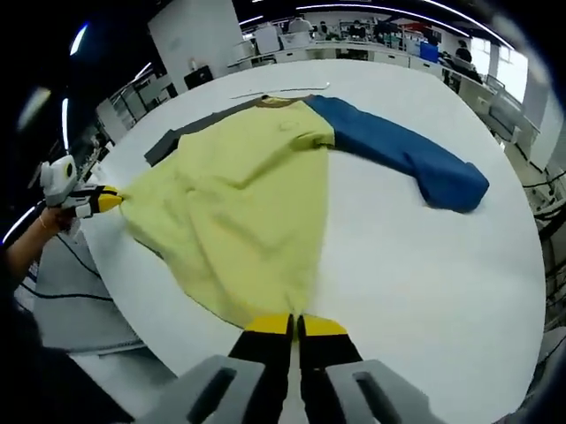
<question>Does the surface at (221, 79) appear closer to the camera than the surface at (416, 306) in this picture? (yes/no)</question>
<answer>No</answer>
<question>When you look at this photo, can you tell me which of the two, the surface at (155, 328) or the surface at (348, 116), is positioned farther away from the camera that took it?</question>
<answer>The more distant is the surface at (348, 116).</answer>
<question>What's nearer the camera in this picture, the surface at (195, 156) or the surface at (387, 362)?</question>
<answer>The nearer one is the surface at (387, 362).</answer>
